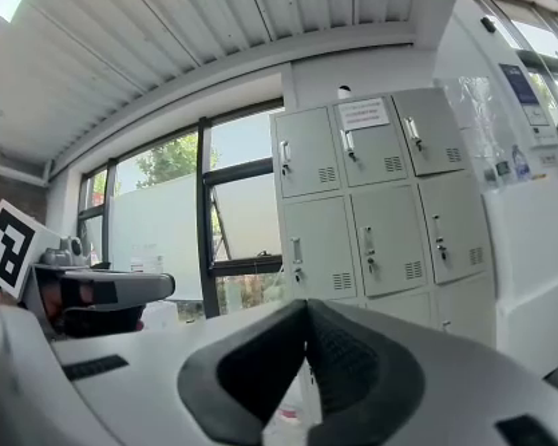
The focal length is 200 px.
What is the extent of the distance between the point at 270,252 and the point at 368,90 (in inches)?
61.70

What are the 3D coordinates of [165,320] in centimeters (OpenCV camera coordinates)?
(-88.1, 75.7, 142.5)

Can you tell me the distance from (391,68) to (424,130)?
968 mm

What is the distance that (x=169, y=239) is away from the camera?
2123mm

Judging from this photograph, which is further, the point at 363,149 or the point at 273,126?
the point at 273,126

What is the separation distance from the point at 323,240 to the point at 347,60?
60.25 inches

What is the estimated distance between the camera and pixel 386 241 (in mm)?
737

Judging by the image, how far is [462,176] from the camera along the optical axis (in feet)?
2.11

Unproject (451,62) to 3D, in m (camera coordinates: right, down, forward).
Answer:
(1.409, -1.319, 1.000)

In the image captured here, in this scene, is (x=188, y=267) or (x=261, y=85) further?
(x=188, y=267)

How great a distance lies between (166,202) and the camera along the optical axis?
7.142 ft

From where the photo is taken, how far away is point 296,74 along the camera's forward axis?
4.685 feet

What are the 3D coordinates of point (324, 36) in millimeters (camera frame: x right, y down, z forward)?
(340, -1555, 1257)

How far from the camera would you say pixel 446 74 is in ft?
3.36

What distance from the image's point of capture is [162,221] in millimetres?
2173

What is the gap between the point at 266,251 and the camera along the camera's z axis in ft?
5.97

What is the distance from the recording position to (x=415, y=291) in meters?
0.68

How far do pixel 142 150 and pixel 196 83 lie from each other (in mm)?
1333

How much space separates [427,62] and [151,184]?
315.5 cm

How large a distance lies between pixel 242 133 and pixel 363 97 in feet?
4.54

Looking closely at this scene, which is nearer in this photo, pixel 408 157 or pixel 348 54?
pixel 408 157

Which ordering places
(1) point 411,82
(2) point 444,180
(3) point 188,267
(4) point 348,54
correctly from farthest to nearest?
(3) point 188,267
(4) point 348,54
(1) point 411,82
(2) point 444,180

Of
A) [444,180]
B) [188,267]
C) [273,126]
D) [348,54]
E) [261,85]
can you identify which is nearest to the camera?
[444,180]
